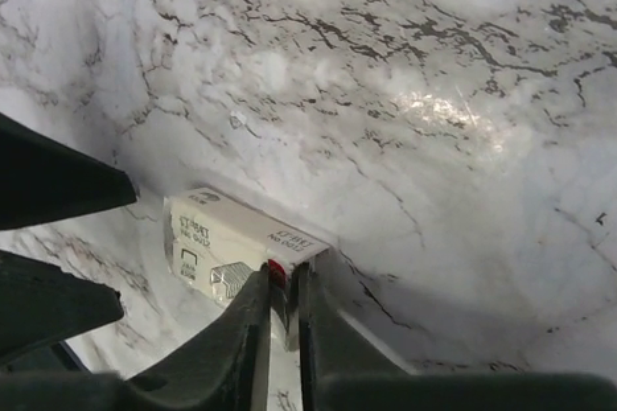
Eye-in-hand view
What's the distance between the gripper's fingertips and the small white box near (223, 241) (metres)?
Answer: 0.024
